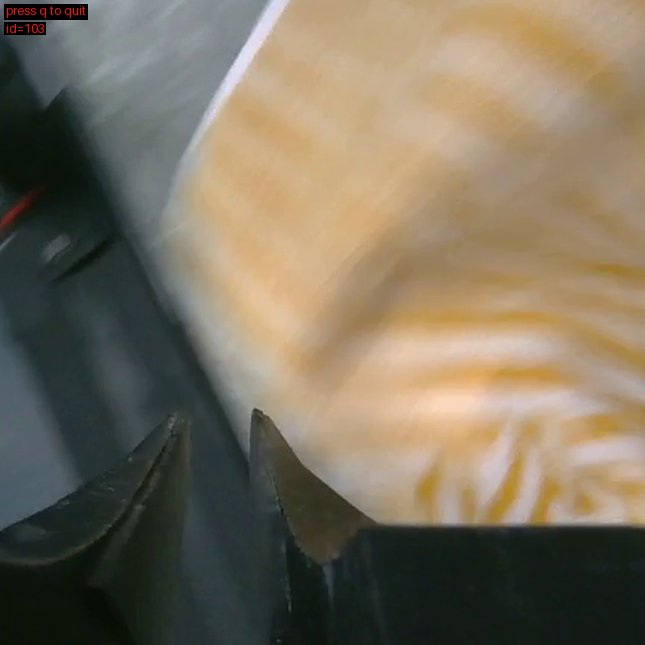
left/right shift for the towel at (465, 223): right by 0.117 meters
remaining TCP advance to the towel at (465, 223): 0.155 meters
